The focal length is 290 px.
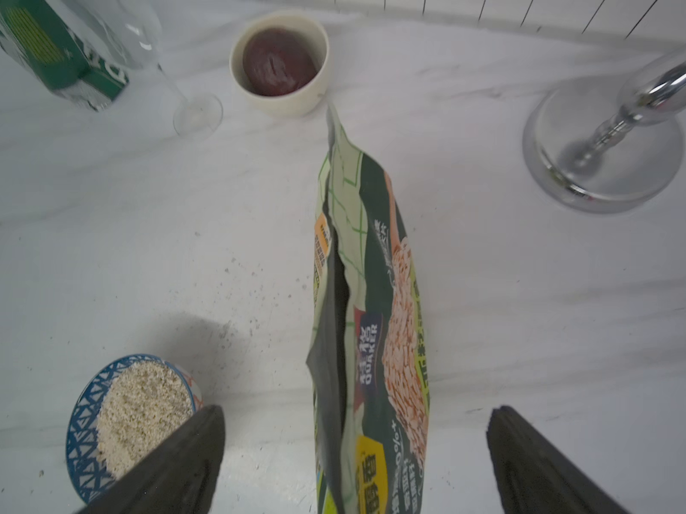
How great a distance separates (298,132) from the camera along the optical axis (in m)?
0.371

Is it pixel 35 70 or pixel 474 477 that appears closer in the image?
pixel 474 477

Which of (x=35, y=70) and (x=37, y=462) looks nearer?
(x=37, y=462)

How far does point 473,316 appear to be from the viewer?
0.287 metres

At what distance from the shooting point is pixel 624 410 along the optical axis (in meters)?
0.248

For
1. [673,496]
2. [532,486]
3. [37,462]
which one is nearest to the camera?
[532,486]

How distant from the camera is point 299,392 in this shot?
11.63 inches

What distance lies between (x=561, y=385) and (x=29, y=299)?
59.6 cm

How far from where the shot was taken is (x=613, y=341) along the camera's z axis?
26.2cm

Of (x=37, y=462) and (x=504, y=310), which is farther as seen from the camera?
(x=37, y=462)

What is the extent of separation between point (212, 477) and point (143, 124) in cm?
46.0

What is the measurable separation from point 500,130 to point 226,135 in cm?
34.4

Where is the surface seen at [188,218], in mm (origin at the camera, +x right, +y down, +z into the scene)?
(-188, -44, 364)

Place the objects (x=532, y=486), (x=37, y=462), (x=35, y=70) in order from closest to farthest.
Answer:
(x=532, y=486)
(x=37, y=462)
(x=35, y=70)

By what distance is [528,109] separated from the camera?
1.098 ft

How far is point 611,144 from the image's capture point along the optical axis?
0.284 meters

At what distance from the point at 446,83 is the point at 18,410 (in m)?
0.607

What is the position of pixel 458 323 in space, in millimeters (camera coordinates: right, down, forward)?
(119, 63, 287)

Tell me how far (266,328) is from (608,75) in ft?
1.597

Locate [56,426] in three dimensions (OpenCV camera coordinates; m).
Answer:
(-0.305, 0.170, 0.325)

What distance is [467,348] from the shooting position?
281mm

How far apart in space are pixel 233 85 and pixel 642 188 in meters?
0.494

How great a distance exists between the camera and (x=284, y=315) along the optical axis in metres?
0.317
